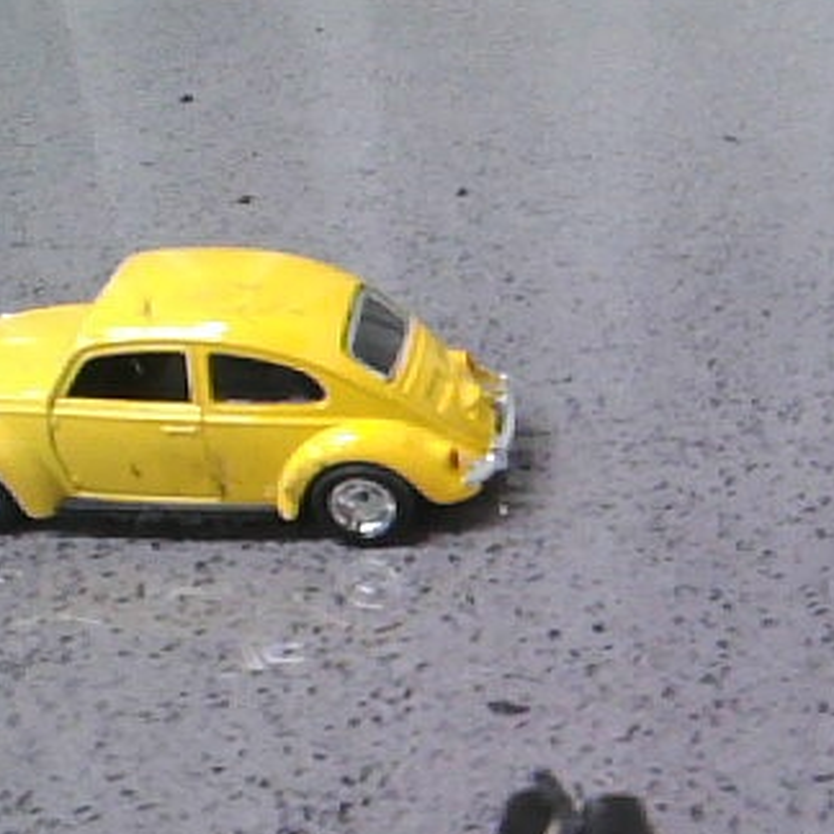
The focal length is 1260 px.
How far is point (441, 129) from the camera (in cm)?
40.4
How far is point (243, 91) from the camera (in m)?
0.433
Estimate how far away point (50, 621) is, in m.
0.211
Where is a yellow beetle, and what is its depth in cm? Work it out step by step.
Location: (225, 377)
Edges: (195, 505), (204, 248)
Size in the image = √((204 - 195)² + (505 - 248)²) = 257 px
Real size ≈ 4.8 cm
Depth = focal length × real size / size in the image = 1260 × 4.8 / 257 = 23.5 cm
